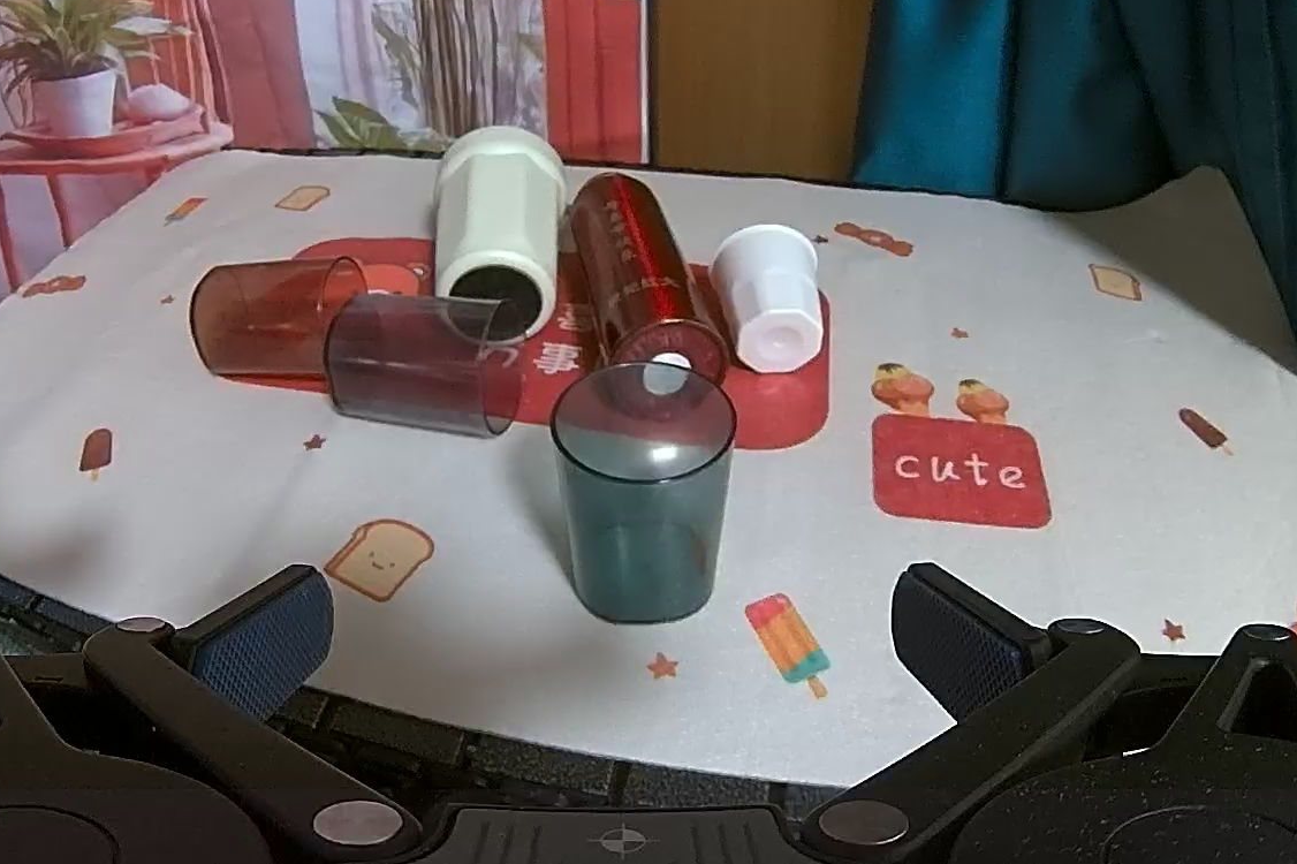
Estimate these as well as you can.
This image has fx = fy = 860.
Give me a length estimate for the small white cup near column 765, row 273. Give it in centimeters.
8.6 centimeters

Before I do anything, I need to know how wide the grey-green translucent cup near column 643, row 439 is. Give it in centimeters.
6.1 centimeters

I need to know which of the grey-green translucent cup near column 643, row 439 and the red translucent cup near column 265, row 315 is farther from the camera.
The red translucent cup

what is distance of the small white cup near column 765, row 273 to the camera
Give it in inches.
18.6 inches

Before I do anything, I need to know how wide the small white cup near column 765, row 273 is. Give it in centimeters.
5.4 centimeters

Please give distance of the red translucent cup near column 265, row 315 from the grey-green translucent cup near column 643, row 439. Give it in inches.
10.2 inches

